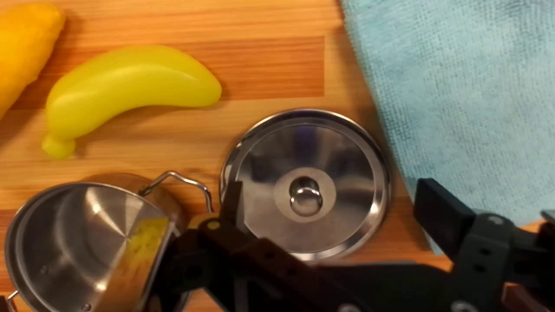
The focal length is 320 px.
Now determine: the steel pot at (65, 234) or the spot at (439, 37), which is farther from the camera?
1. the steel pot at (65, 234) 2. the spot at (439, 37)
1.
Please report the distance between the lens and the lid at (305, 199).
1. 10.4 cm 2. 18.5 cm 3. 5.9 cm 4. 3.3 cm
2.
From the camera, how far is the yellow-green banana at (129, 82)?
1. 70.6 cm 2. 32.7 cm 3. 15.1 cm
3.
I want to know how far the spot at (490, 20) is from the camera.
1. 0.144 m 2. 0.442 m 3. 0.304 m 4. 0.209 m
1.
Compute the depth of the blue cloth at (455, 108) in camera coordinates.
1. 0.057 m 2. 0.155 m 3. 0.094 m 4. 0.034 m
2.
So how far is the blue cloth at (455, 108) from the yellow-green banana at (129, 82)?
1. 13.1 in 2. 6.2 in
2.
